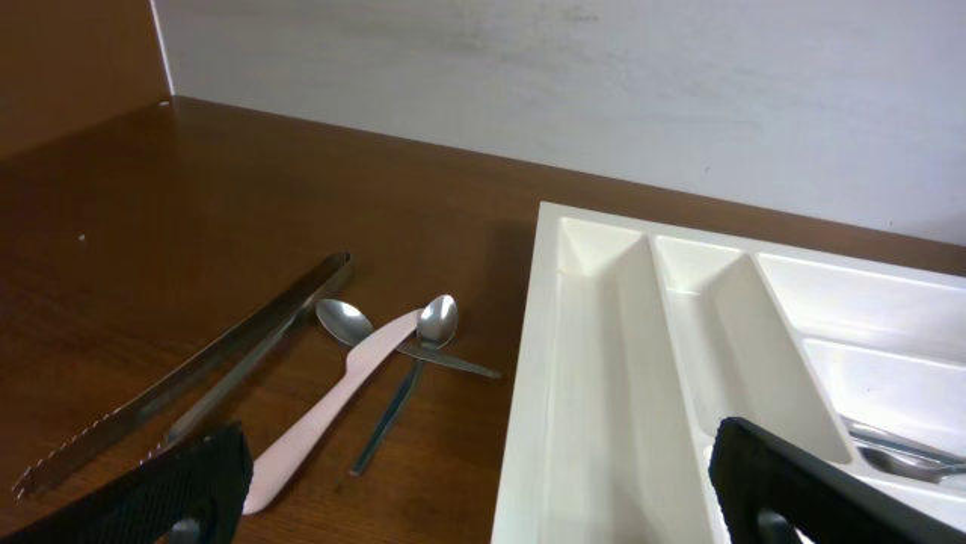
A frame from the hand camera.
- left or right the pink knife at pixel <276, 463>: left
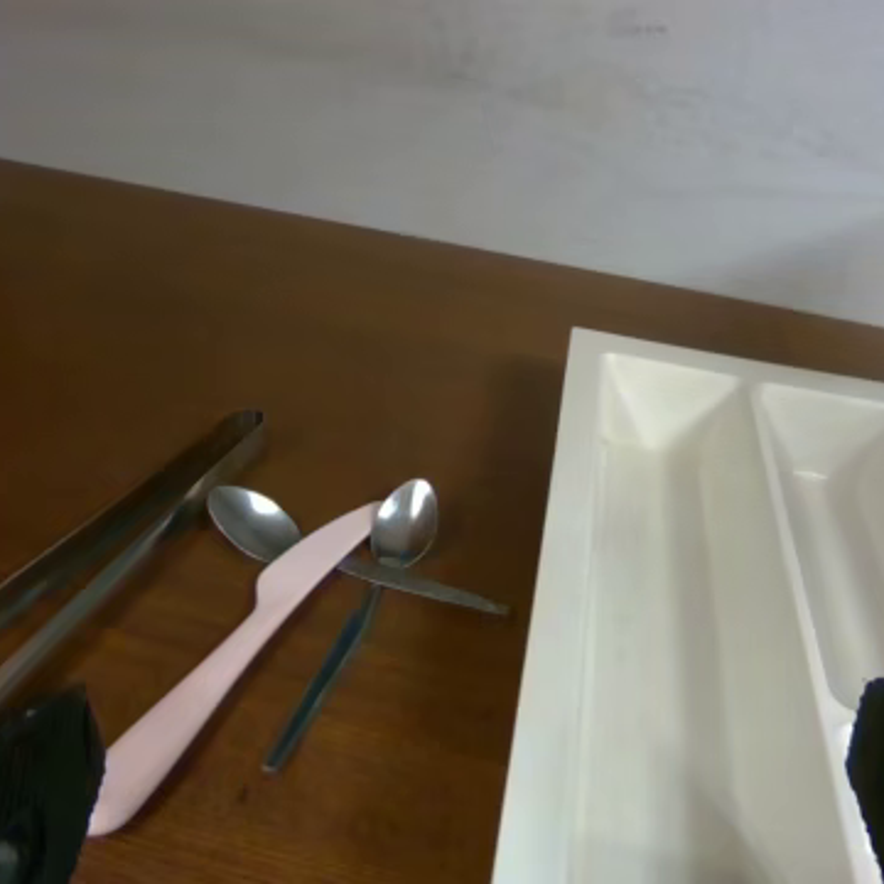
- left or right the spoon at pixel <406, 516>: left
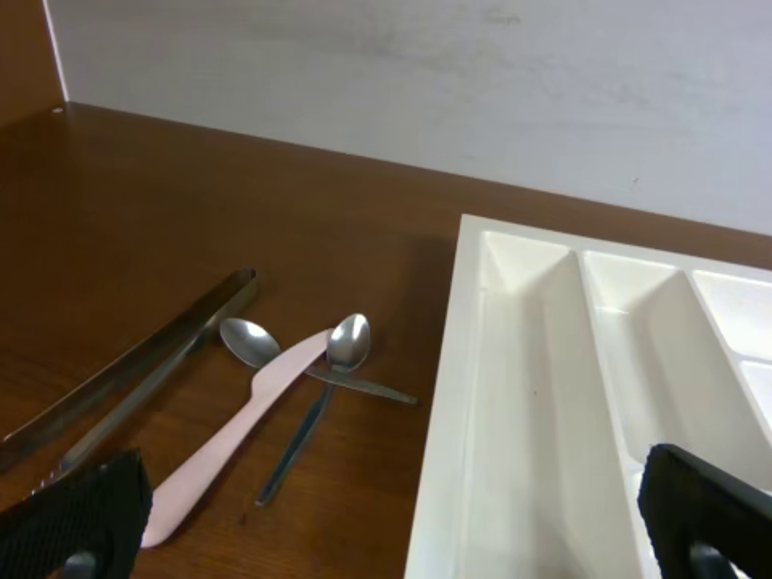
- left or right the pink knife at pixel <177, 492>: left
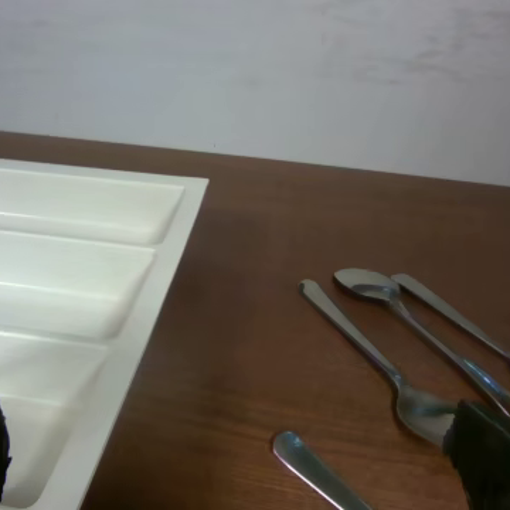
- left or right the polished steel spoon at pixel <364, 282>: right
